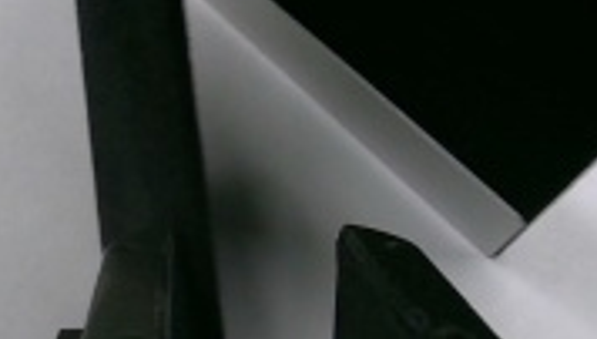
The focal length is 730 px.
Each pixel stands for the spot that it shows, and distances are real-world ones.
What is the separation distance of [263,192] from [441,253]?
4.2 cm

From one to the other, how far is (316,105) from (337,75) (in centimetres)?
1.5

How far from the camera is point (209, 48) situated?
7.23 inches

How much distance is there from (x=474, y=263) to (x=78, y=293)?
0.287 ft

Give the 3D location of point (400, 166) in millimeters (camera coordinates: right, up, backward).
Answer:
(22, 0, -171)

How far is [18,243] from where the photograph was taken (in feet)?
0.497

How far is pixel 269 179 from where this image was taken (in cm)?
16.9

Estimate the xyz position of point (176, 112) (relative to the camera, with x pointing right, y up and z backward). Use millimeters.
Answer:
(-18, 8, -103)

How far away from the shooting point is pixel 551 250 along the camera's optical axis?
0.569 ft

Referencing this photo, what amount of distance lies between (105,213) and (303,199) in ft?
0.159

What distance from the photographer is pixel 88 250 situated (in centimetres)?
15.4

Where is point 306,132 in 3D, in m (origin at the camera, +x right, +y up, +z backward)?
(0.001, 0.009, -0.177)

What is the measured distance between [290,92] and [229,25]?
0.024 metres

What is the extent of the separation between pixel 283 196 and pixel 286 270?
0.018 meters

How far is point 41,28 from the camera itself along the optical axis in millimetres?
179

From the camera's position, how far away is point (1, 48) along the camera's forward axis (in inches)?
6.87

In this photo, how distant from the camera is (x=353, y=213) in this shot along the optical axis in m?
0.169

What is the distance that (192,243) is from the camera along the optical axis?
10.9cm
